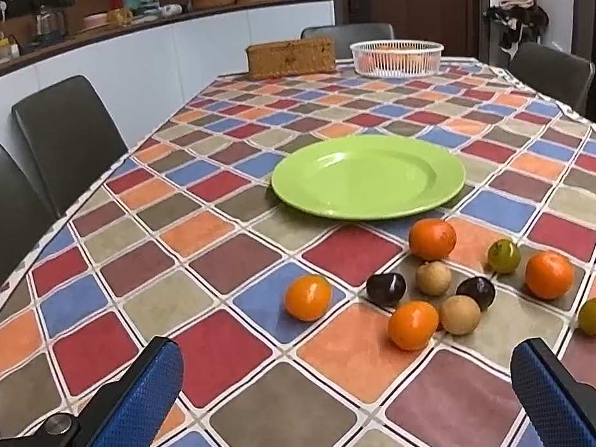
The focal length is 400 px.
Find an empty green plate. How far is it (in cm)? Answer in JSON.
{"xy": [369, 174], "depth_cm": 47.5}
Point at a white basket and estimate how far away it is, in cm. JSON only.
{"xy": [397, 56], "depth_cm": 95.0}
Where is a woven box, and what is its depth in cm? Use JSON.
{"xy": [291, 58], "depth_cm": 104.8}
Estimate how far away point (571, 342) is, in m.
0.24
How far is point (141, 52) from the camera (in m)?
1.50
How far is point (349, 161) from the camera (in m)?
0.51
